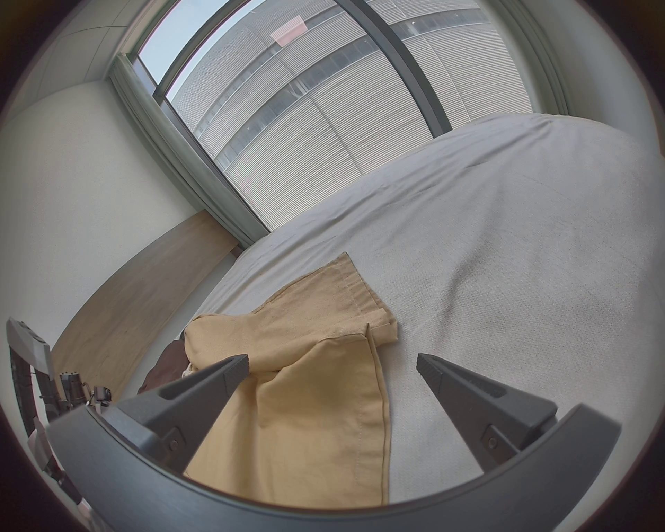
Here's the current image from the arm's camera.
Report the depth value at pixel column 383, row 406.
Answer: Roughly 11.4 centimeters.
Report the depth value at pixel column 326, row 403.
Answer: Roughly 13.8 centimeters.
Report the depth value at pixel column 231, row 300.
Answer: Roughly 55.6 centimeters.
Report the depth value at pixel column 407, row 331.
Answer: Roughly 15.3 centimeters.
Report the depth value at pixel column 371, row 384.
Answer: Roughly 12.8 centimeters.
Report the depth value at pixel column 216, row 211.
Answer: Roughly 116.9 centimeters.
